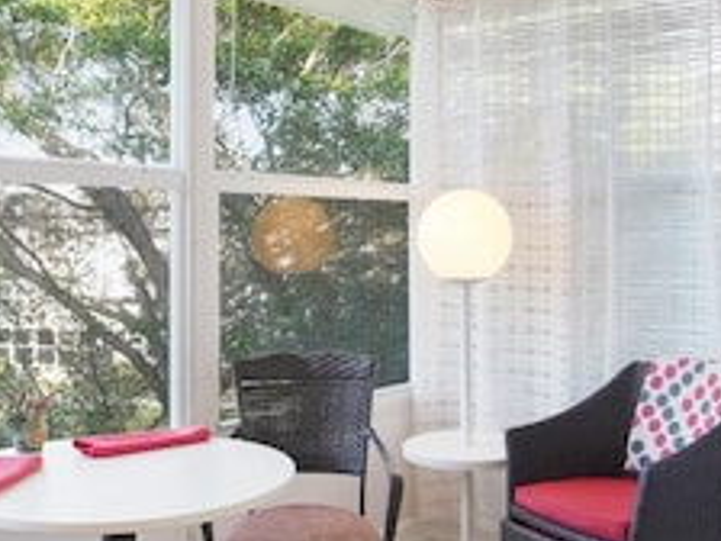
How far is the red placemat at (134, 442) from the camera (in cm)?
230.1
